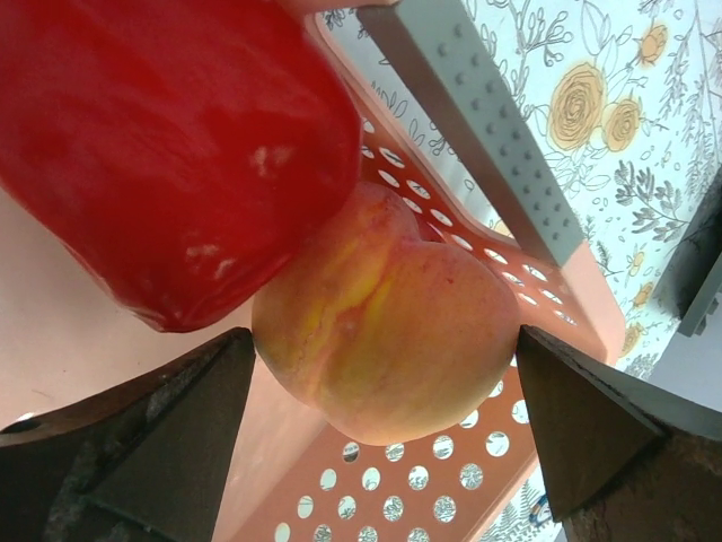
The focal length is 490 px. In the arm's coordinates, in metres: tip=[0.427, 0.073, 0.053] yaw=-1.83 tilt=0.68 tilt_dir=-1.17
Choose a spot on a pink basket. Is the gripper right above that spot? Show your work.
Pink basket: pixel (422, 490)
Going straight down, the gripper lands at: (383, 336)
Gap right in the image ~ 0.011 m
Gap up in the image ~ -0.070 m
Image right, in the arm's axes = (cos(yaw), sin(yaw)) = (cos(-1.83), sin(-1.83)) = (-0.256, -0.967)
Image up, in the arm's axes = (-sin(yaw), cos(yaw)) = (0.967, -0.256)
Move = gap right * image right + gap up * image up = 0.011 * (-0.256, -0.967) + (-0.070) * (0.967, -0.256) = (-0.071, 0.007) m
New position = tip + move = (0.427, 0.073) + (-0.071, 0.007) = (0.356, 0.080) m
Length of the move = sqrt((-0.071)**2 + 0.007**2) = 0.071 m
Lined up (within 0.02 m)? 0.071 >= 0.02, so no
